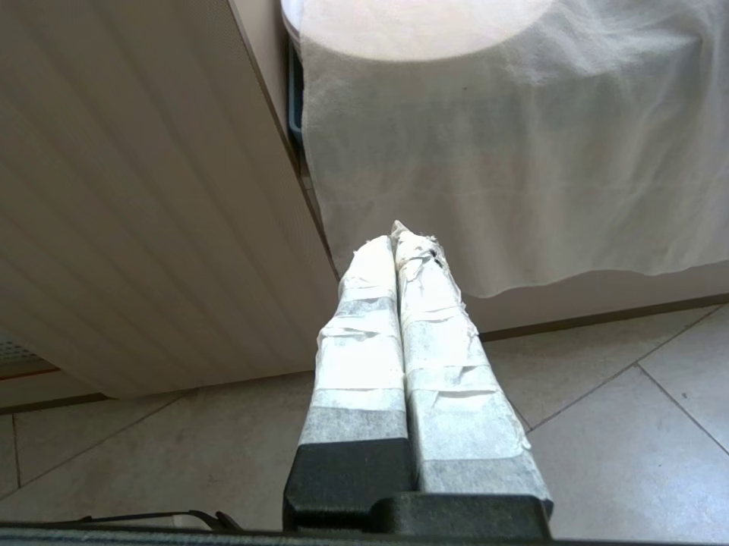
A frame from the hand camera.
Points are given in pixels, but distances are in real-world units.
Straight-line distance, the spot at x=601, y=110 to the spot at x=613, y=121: 2 cm.
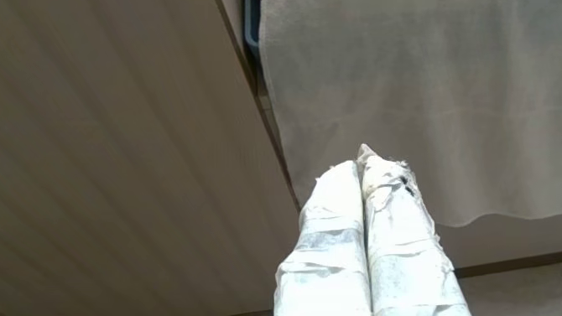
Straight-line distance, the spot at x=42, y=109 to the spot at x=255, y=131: 16 cm.
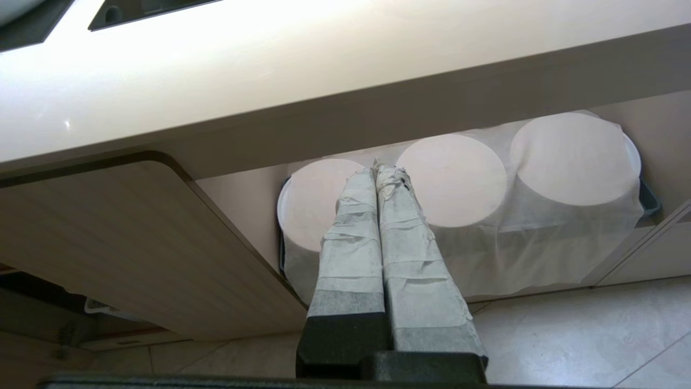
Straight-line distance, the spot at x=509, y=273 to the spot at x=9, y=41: 106 cm.
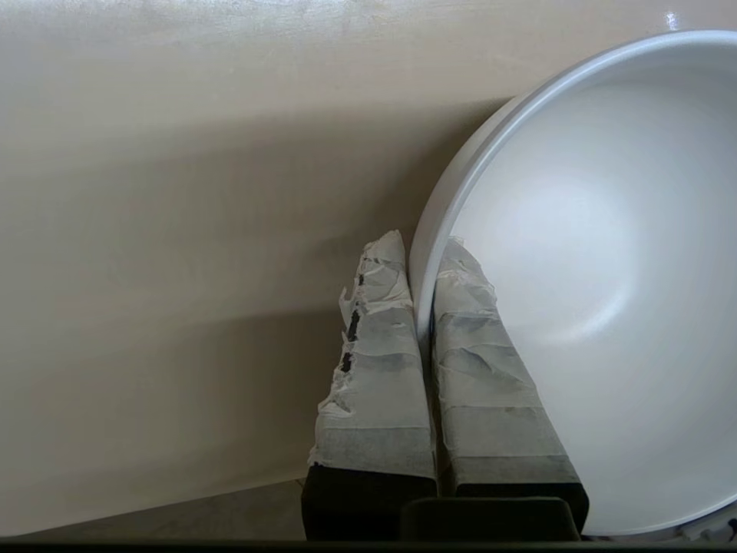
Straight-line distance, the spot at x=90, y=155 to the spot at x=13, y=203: 3 cm.
